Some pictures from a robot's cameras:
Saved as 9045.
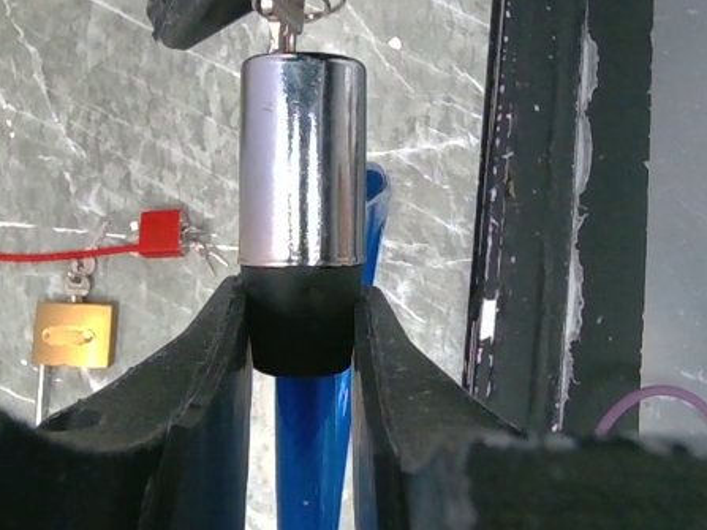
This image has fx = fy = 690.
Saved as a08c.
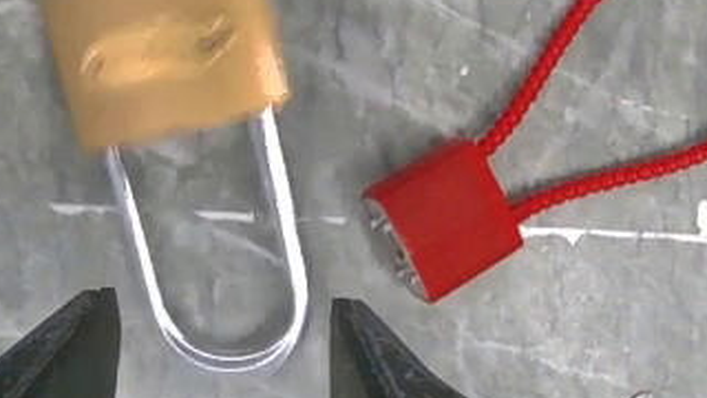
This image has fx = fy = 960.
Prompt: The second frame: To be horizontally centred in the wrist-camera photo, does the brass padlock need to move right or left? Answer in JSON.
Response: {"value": "right"}

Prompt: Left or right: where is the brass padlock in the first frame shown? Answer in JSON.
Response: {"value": "left"}

